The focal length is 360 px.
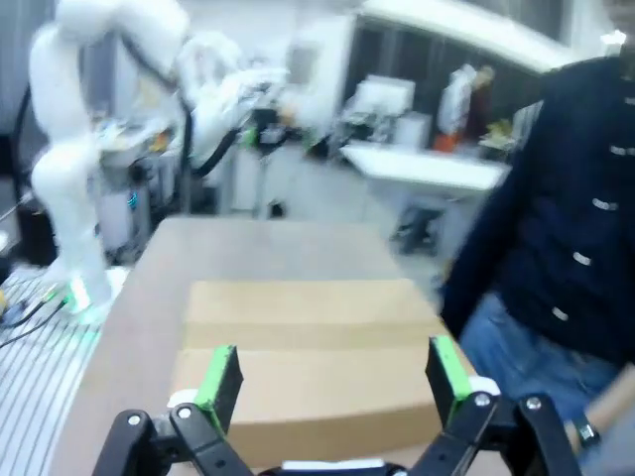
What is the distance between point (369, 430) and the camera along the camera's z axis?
0.349 meters

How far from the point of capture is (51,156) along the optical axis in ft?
1.724

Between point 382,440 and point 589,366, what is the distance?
358 mm

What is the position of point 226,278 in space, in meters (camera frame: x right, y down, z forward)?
(-0.183, 0.065, 0.701)

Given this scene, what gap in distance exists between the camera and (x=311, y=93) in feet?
14.596

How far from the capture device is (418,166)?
1794mm

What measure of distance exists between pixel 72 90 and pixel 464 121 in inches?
146.27

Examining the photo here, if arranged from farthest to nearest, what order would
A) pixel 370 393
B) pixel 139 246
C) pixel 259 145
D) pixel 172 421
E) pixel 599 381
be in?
pixel 139 246 → pixel 259 145 → pixel 599 381 → pixel 370 393 → pixel 172 421

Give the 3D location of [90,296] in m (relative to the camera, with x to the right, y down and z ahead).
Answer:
(-0.530, 0.118, 0.714)

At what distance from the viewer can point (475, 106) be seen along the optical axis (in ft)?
11.059

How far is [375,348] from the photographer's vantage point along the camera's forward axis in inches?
16.39

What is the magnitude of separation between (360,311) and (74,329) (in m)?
0.635

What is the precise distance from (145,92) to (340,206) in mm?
2151

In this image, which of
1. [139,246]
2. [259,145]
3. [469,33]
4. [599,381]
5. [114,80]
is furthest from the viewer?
[469,33]

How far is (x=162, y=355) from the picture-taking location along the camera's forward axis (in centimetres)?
48.9

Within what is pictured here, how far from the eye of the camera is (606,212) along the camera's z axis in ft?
1.189

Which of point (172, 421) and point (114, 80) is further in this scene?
point (114, 80)

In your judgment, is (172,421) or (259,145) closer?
(172,421)

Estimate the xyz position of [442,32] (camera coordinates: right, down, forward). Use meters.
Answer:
(1.607, -2.775, 3.901)

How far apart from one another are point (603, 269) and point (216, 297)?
53.6 centimetres

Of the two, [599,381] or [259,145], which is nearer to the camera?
[599,381]

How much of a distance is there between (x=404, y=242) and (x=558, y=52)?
4.212 m

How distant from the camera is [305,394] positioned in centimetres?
34.3
